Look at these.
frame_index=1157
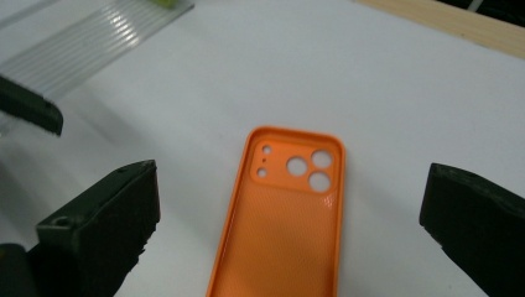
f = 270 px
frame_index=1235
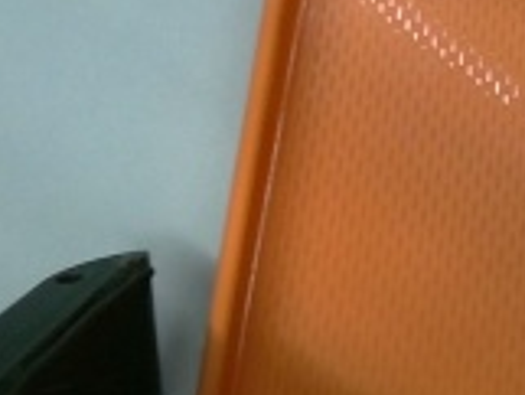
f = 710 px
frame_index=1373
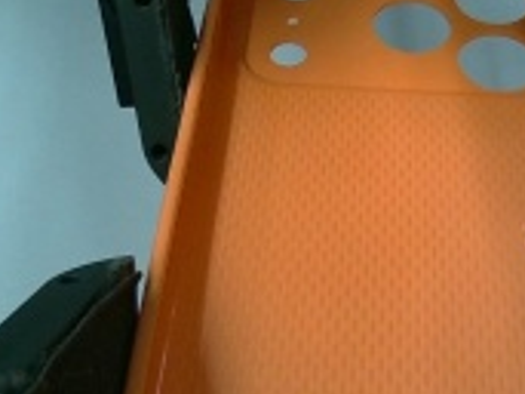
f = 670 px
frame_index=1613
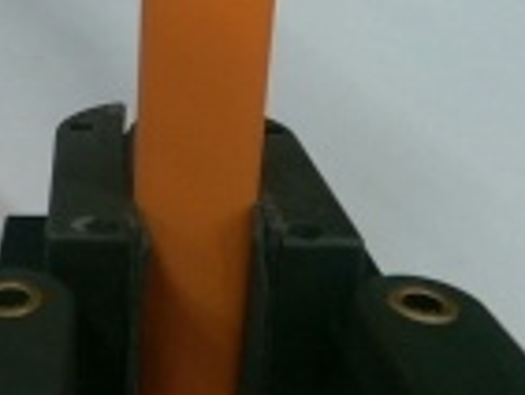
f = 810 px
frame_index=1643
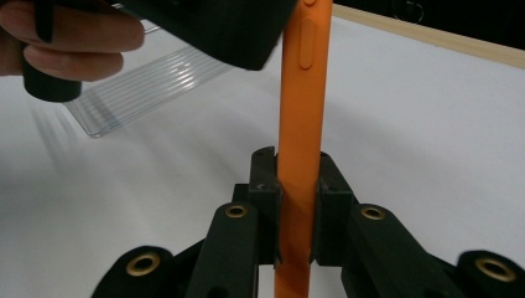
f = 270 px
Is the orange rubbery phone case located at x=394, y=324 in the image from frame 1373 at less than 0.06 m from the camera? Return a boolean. false
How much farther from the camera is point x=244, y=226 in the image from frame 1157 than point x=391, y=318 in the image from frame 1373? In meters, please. 0.091
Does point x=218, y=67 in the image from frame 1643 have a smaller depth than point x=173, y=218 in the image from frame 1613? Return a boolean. false
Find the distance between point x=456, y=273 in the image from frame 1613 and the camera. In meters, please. 0.210
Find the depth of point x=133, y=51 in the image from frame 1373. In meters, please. 0.122
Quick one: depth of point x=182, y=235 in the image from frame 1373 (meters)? 0.099
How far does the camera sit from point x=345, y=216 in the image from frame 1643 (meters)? 0.074
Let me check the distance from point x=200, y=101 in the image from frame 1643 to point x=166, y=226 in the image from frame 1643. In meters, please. 0.143
